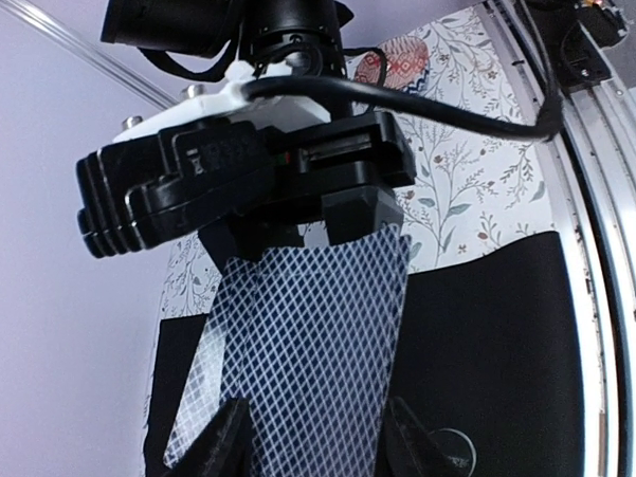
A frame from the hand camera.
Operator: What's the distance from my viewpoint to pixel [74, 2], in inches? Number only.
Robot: 20.3
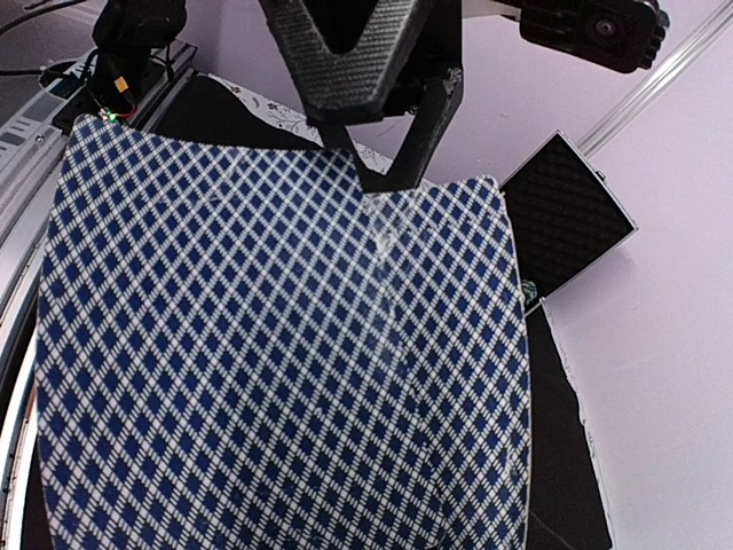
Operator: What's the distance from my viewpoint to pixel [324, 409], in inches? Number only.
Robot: 2.3
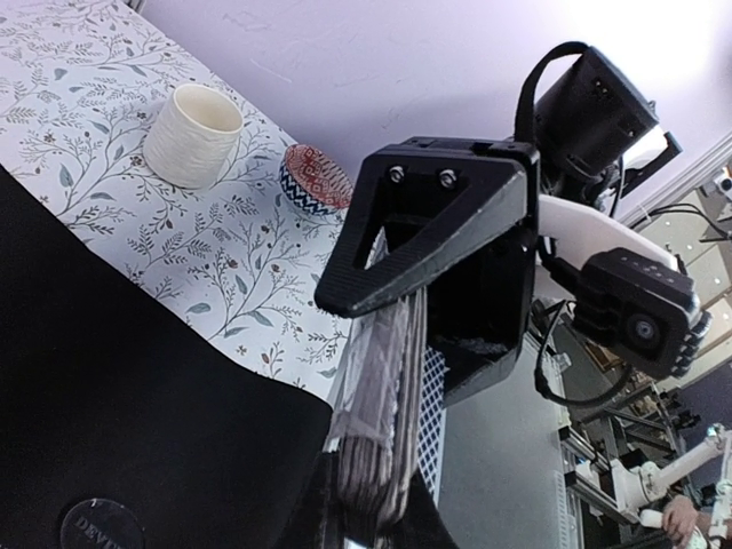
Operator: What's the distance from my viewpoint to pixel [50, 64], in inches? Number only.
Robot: 13.5
